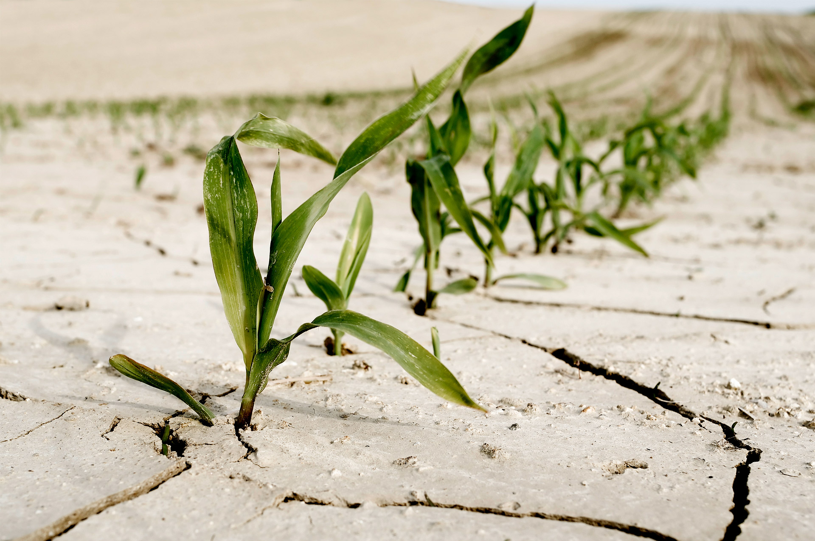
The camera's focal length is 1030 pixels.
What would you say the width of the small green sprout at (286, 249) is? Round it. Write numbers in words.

Eighteen centimetres

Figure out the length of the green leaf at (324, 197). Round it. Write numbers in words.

Nineteen centimetres

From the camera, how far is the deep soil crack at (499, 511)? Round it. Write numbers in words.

Fifty-three centimetres

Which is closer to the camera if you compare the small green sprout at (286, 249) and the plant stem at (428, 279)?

The small green sprout

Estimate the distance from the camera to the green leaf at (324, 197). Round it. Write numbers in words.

Fifty-four centimetres

